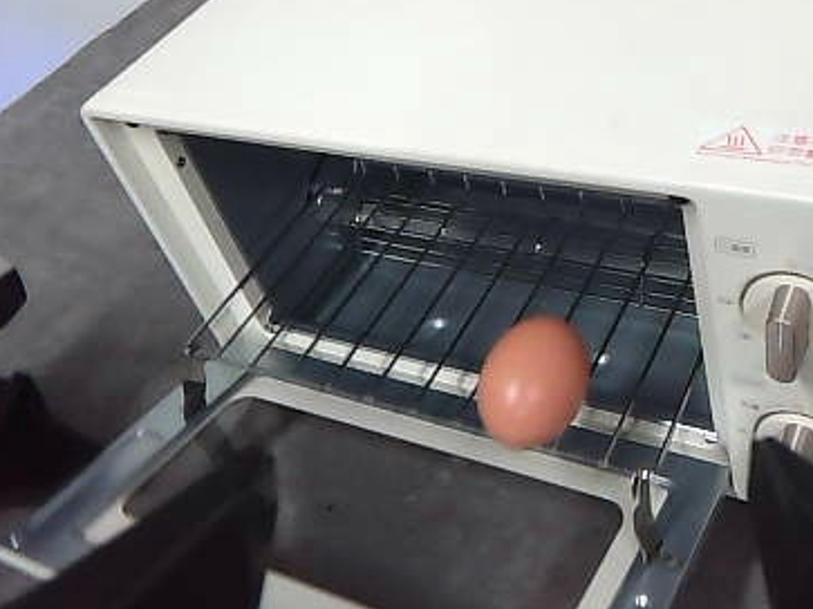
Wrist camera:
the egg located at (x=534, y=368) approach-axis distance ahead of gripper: 10 in
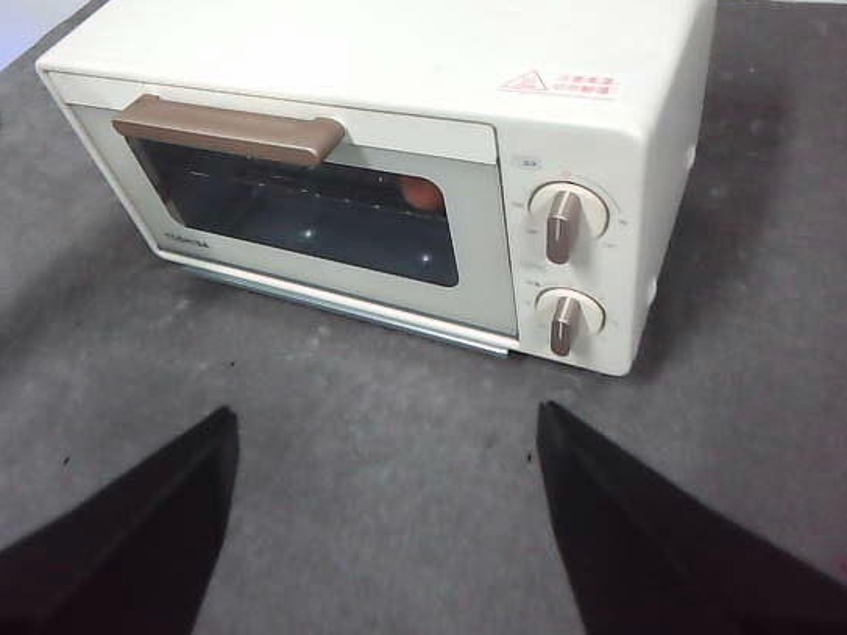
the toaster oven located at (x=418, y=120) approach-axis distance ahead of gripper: 9 in
